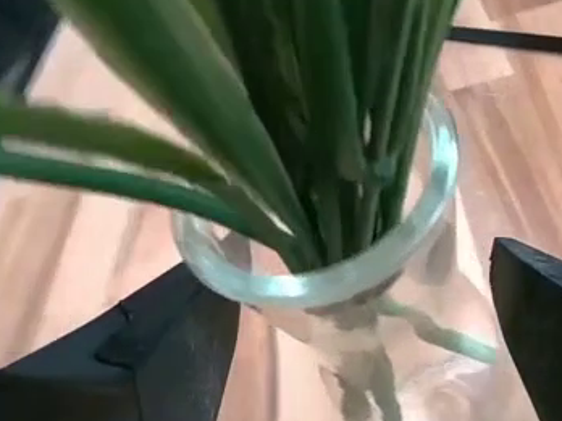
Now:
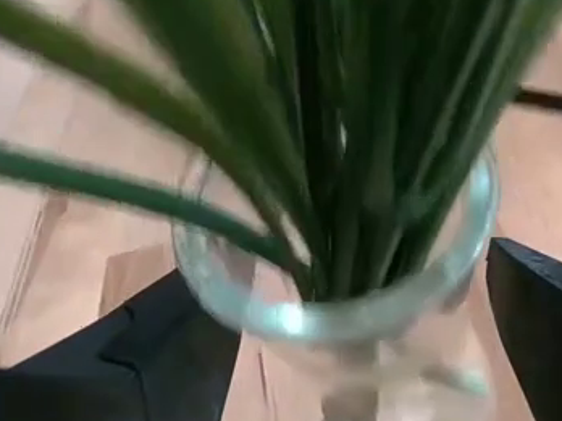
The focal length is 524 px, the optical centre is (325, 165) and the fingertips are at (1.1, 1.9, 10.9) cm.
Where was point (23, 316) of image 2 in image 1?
[134, 261]
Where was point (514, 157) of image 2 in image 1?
out of view
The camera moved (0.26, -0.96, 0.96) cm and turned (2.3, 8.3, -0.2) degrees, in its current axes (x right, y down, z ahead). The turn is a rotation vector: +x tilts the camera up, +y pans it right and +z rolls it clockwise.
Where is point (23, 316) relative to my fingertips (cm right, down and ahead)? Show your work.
In image 1: (134, 261)
Lens distortion: small, but there's too little parallax to triangulate reliably
Depth by eye ≈ 24.0 cm
Right of the camera ≈ -14.0 cm
Down from the camera ≈ 7.0 cm
From the fingertips = (right, down, depth) - fingertips = (-14.0, 7.0, 24.0) - (1.1, 1.9, 10.9) = (-15.1, 5.1, 13.1) cm
Between the fingers? no
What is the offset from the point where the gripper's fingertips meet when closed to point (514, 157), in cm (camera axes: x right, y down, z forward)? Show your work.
In image 1: out of view, so can't triangulate
Depth by eye ≈ 24.7 cm
Right of the camera = (x - centre x) × depth / focal length = (514 - 325) × 24.7 / 524 = 8.9 cm
Down from the camera = (y - centre y) × depth / focal length = (157 - 165) × 24.7 / 524 = -0.4 cm
From the fingertips = (right, down, depth) - fingertips = (8.9, -0.4, 24.7) - (1.1, 1.9, 10.9) = (7.8, -2.3, 13.8) cm
Between the fingers? no
